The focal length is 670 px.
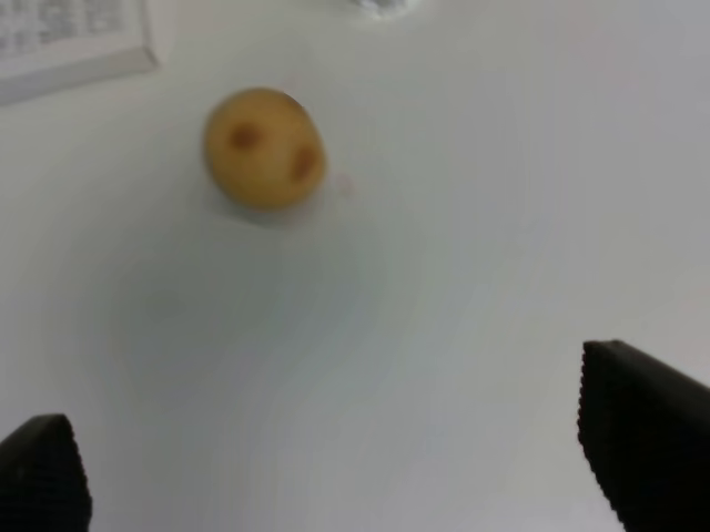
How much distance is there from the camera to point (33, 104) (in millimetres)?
433

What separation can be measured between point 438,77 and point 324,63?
7.7cm

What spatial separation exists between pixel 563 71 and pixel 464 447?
25.2cm

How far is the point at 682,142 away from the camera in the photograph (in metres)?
0.418

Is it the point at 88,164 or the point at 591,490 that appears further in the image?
the point at 88,164

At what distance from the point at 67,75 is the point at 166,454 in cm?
24.2

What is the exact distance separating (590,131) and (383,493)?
0.255 meters

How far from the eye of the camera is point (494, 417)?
36.1 centimetres

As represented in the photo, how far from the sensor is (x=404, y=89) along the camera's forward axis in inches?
17.32

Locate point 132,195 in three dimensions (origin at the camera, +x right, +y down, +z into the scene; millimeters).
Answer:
(-135, -46, 415)

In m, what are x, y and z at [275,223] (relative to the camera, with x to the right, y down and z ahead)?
(-0.046, -0.029, 0.405)

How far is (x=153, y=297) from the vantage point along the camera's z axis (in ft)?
1.281

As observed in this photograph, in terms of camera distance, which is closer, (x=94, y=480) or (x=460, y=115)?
(x=94, y=480)

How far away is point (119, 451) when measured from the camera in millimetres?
362

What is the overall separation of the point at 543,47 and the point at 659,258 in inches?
6.35

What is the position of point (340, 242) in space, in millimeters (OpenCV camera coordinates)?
(-7, -17, 400)

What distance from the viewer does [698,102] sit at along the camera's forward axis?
428 mm

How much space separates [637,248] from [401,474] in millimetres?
190

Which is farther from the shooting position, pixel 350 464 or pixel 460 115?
pixel 460 115

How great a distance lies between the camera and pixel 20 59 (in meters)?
0.411

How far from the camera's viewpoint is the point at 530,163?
416 millimetres
